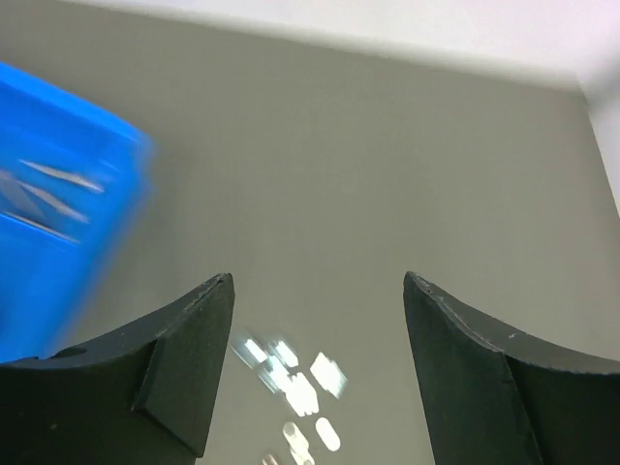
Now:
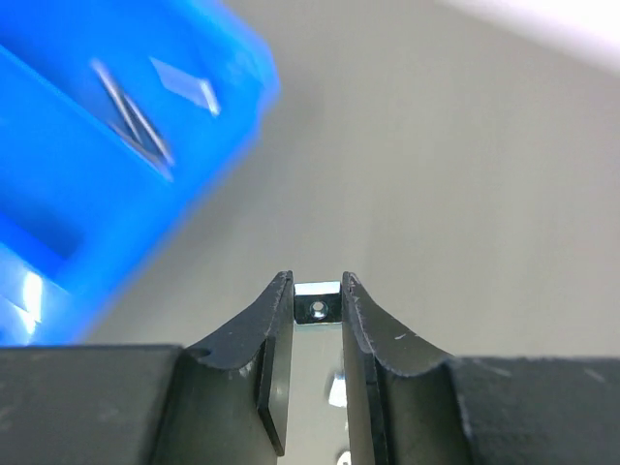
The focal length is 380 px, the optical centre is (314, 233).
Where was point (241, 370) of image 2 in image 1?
on the gripper
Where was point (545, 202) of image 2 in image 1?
[410, 182]
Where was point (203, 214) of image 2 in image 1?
[121, 265]
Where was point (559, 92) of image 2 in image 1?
[398, 94]
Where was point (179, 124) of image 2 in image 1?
[79, 192]
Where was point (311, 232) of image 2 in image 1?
[221, 256]
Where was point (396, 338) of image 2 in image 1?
on the gripper
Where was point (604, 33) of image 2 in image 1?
[415, 44]
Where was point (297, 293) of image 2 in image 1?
moved
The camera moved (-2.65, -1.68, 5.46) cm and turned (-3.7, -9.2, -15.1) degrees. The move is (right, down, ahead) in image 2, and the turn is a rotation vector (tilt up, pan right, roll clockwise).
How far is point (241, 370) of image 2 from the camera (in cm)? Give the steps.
Same point in image 1: it moves with the camera, so can't triangulate
Depth ~ 5.8 cm
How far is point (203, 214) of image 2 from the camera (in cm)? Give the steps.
Same point in image 1: (121, 265)
Lens distortion: small
With the camera's turn undone = (121, 265) rotated by (3.7, 9.2, 15.1) degrees = (193, 199)
Shift in y = 199 - 214 = -15 px
Pixels from centre = 199 - 233 = -34 px
Depth = (focal length * move down - pixels from centre * move ahead) / shift = (380 * (-1.68) - (-34) * 5.46) / (-15) = (-638.4 - (-185.64)) / (-15) = -452.76 / (-15) = 30.2 cm
